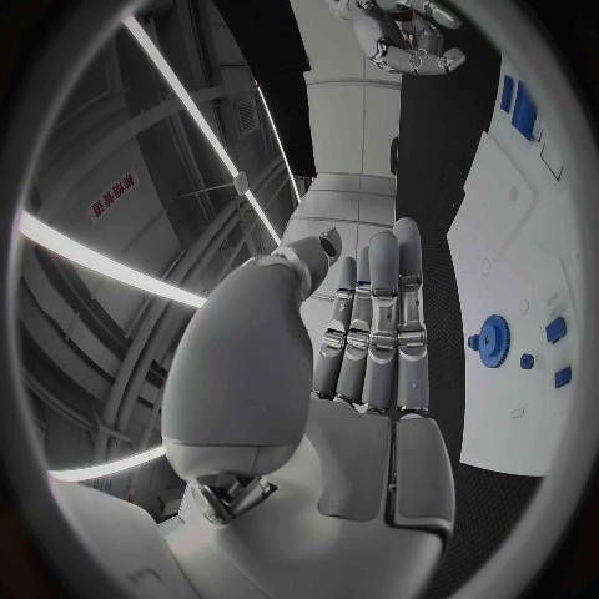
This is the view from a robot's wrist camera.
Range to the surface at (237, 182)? Maybe 1632 mm.
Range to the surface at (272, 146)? Maybe 3776 mm.
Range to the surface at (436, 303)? Maybe 327 mm.
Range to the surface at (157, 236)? Maybe 1704 mm.
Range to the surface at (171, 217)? Maybe 1938 mm.
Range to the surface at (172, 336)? Maybe 1994 mm.
